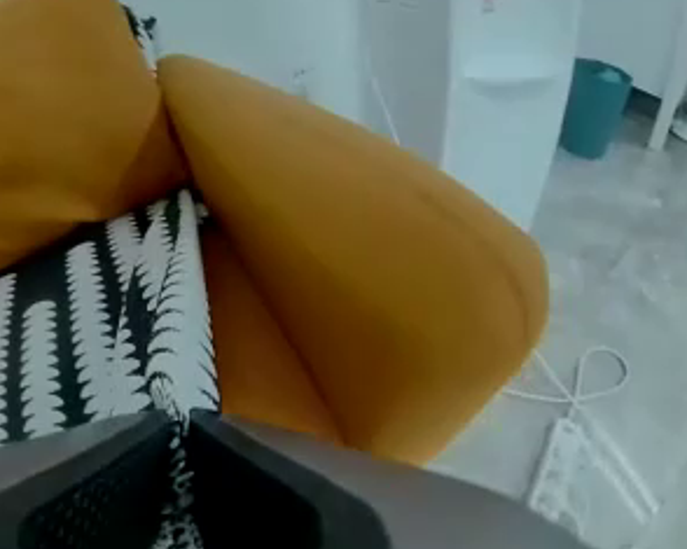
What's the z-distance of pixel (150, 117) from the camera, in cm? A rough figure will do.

40 cm

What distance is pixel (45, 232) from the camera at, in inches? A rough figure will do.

14 in

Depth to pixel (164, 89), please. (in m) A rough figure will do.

0.40 m

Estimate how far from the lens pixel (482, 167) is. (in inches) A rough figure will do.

30 in

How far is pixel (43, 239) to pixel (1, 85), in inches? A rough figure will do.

9 in

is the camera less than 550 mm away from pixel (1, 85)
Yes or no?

yes

